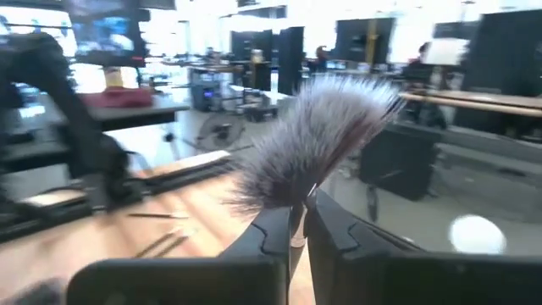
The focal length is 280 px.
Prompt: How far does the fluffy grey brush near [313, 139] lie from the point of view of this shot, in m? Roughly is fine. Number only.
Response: 0.11

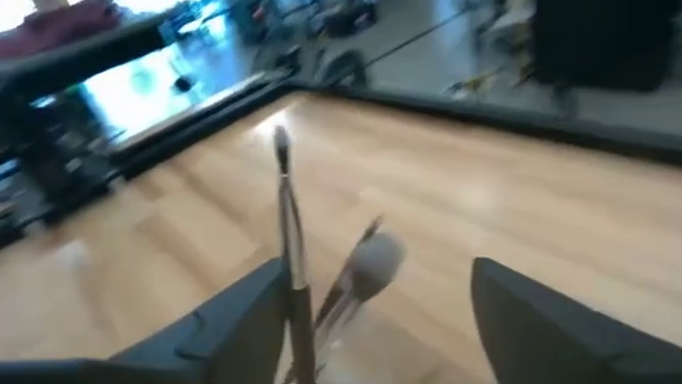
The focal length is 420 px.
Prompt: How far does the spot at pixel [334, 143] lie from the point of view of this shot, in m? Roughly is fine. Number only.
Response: 0.50

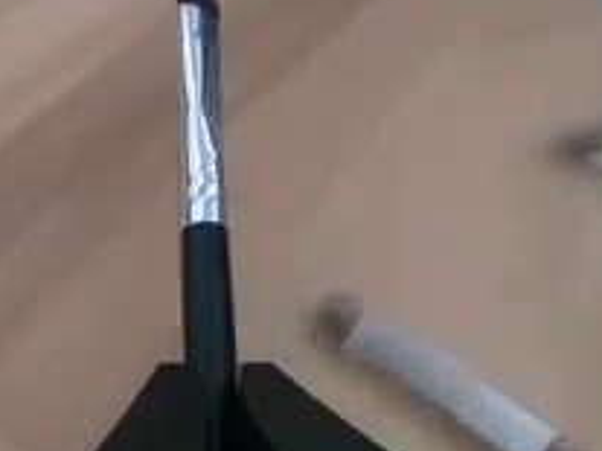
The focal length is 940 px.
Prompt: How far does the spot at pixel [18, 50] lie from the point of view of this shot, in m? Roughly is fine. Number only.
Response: 0.17

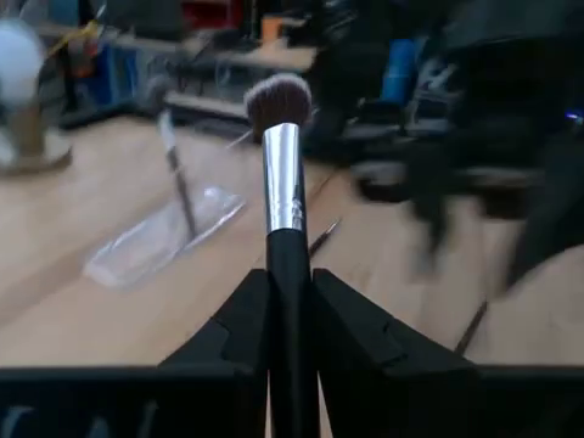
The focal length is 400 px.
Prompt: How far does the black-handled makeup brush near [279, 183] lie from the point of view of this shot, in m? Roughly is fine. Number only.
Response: 0.12

